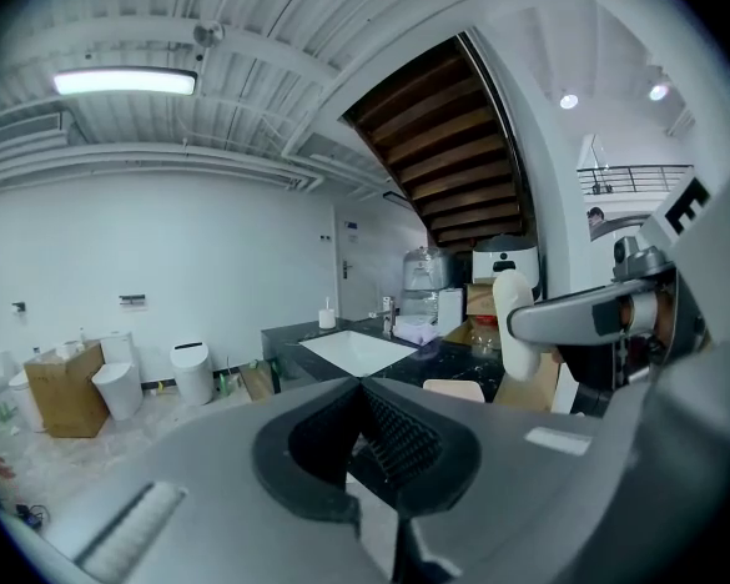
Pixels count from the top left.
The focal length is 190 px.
Input: How far into the scene is point (210, 281), counting from the camera? Use a full sentence.
Output: From where the picture was taken, point (210, 281) is about 1.88 m away.
Input: Depth comparison between point (335, 181) and point (272, 174): which is farther? Use a full sentence.
Output: Between point (272, 174) and point (335, 181), the one that lies farther from the camera is point (335, 181).
Input: Which is nearer to us in this shot, point (474, 222) or point (426, 155)? Use a full sentence.
Output: In this photo, of point (474, 222) and point (426, 155), the one closer to the camera is point (426, 155).
Input: Straight-line distance, point (272, 174) to point (343, 322)? Use a full sentence.
Output: In the real scene, point (272, 174) and point (343, 322) are separated by 2.50 m, point to point.
